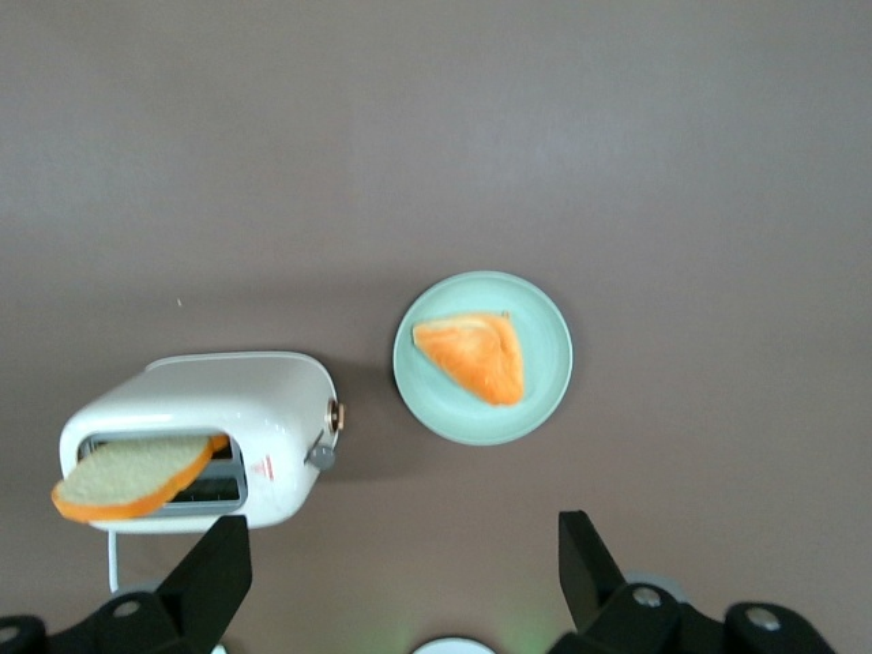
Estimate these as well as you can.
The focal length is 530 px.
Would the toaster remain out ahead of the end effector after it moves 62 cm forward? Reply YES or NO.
NO.

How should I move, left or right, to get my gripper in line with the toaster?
Left, as far as I can tell.

